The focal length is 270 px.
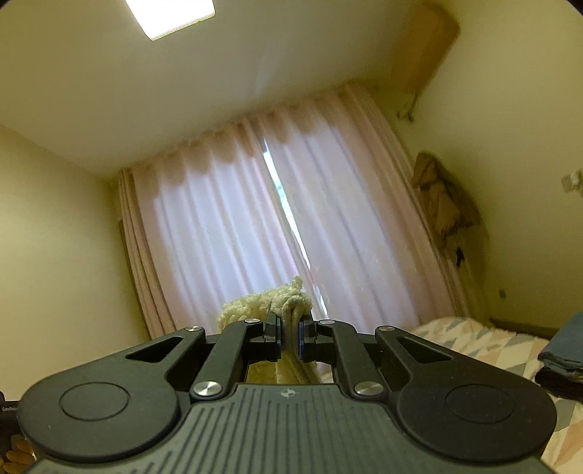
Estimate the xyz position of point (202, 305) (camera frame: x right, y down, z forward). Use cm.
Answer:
(-72.3, 46.8, 209.6)

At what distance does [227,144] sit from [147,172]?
84.5cm

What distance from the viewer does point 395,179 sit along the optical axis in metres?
2.176

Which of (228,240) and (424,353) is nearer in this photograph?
(424,353)

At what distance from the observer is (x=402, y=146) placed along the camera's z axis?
2.357m

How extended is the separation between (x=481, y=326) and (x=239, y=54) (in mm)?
2290

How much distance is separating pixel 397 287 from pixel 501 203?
1.078 metres

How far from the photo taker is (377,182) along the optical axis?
7.273ft

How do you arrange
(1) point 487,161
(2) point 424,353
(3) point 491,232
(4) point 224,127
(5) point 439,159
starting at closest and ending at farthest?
(2) point 424,353 → (1) point 487,161 → (3) point 491,232 → (5) point 439,159 → (4) point 224,127

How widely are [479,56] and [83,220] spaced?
125.07 inches

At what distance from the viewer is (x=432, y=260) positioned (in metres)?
2.015

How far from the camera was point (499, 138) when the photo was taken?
130.9 cm

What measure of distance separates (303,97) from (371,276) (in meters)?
1.772

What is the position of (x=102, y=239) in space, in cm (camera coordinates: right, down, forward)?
(-166.4, -7.3, 198.0)

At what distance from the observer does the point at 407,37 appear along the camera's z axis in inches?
63.12

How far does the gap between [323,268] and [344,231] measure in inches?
13.51

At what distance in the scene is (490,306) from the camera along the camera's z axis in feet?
6.669

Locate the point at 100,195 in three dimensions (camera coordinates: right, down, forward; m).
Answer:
(-1.838, -0.497, 2.115)

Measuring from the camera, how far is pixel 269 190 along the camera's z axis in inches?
88.86

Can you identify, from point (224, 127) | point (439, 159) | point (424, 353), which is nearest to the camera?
point (424, 353)

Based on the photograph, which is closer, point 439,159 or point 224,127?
point 439,159

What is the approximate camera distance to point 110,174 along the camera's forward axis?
2173 mm

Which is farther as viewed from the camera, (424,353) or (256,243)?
(256,243)
